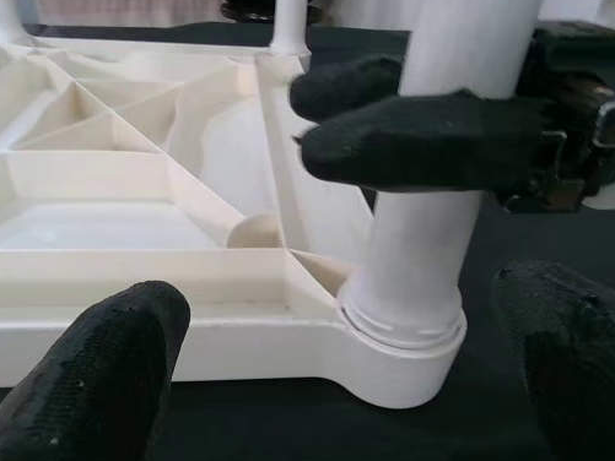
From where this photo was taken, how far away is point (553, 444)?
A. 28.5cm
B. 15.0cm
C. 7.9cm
C
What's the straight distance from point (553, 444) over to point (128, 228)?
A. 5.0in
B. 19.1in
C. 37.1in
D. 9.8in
D
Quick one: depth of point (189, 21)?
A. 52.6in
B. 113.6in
A
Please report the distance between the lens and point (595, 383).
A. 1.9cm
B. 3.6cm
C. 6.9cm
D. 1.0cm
C
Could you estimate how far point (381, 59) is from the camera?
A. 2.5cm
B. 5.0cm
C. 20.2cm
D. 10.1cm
C
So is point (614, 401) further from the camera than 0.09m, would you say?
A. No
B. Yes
A
